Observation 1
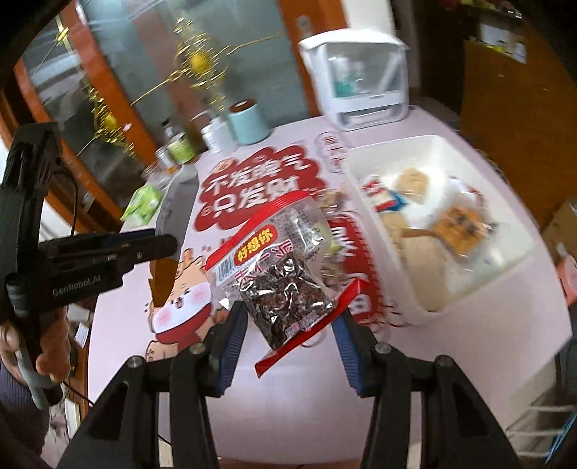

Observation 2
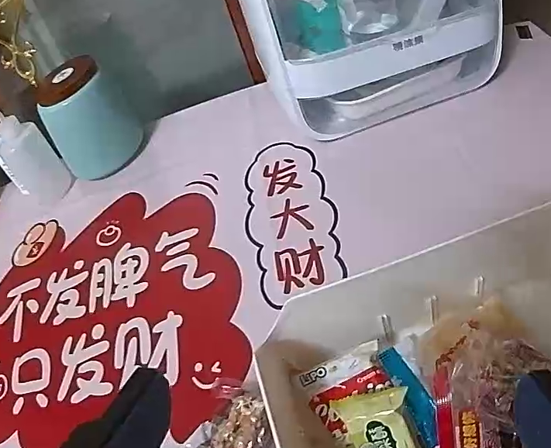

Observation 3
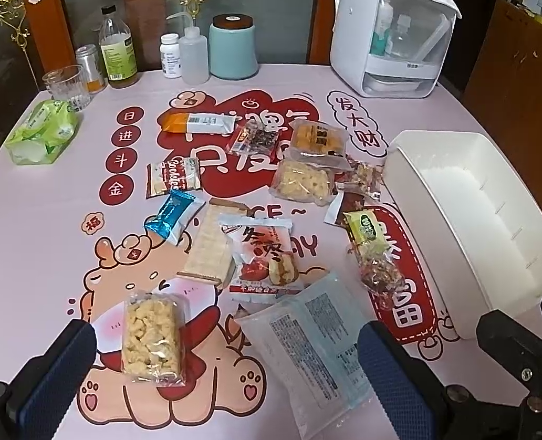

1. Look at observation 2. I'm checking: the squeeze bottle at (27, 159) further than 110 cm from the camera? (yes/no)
no
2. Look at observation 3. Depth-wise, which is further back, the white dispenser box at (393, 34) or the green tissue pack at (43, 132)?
The more distant is the white dispenser box.
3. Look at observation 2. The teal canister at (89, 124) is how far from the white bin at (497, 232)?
Somewhere around 46.2 cm.
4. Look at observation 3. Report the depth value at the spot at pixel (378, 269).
37.7 cm or so.
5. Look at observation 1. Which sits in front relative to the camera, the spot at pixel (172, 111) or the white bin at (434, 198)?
Closer: the white bin at (434, 198)
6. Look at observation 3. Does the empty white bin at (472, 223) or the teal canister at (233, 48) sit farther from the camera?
Farther: the teal canister
